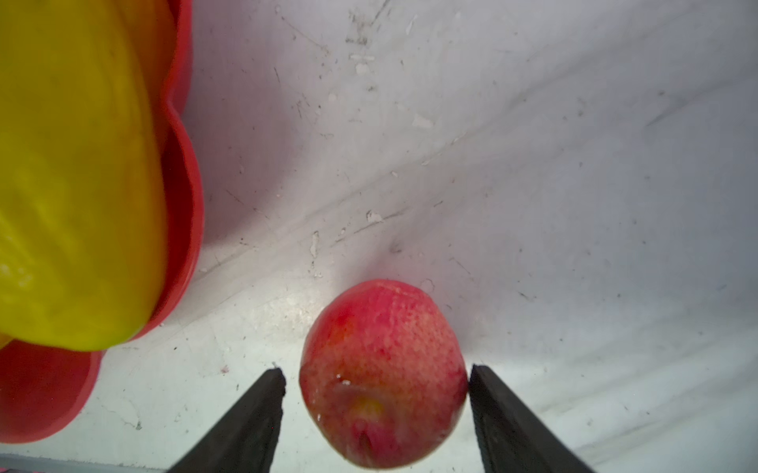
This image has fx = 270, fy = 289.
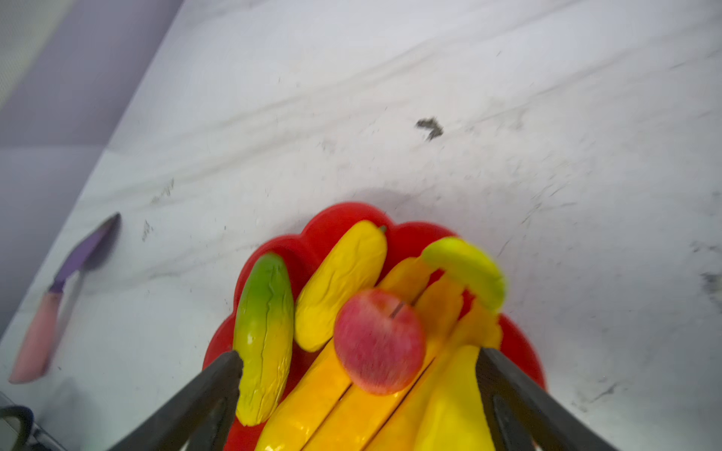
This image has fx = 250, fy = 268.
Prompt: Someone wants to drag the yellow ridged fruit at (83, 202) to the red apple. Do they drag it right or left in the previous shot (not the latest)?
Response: Right.

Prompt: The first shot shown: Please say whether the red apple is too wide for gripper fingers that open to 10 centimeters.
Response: No.

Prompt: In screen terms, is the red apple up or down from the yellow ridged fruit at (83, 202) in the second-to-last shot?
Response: Down.

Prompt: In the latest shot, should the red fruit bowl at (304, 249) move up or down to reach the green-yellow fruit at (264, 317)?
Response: Down.

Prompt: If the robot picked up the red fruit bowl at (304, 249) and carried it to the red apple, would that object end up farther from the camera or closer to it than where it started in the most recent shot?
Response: Closer.

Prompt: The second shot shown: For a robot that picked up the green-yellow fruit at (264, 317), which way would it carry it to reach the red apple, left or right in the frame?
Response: Right.

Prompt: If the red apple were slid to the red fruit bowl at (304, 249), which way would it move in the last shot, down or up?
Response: Up.

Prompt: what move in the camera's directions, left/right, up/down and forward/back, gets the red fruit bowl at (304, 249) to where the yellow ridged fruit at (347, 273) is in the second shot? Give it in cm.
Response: 4.2 centimeters right, 1.4 centimeters down, 3.5 centimeters back.

